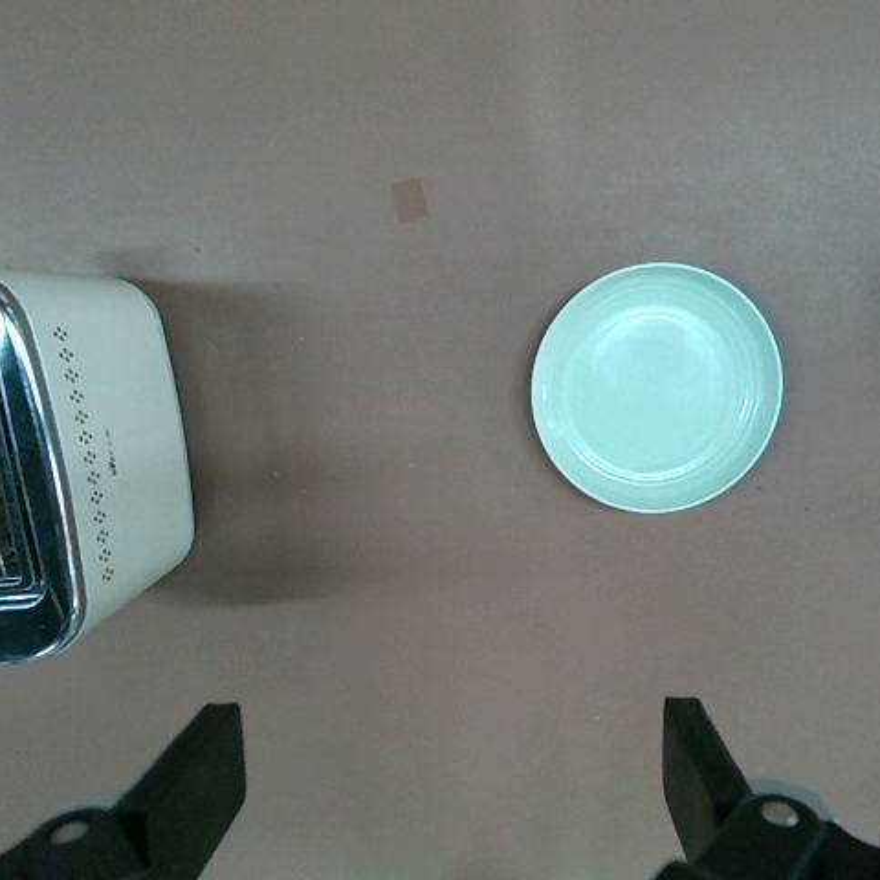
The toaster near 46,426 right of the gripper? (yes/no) no
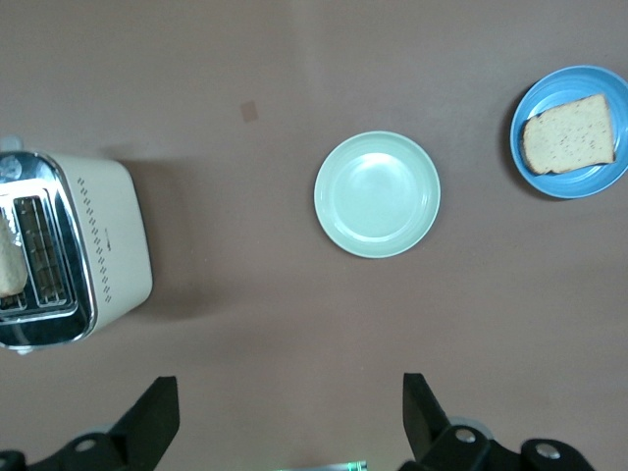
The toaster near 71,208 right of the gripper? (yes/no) no
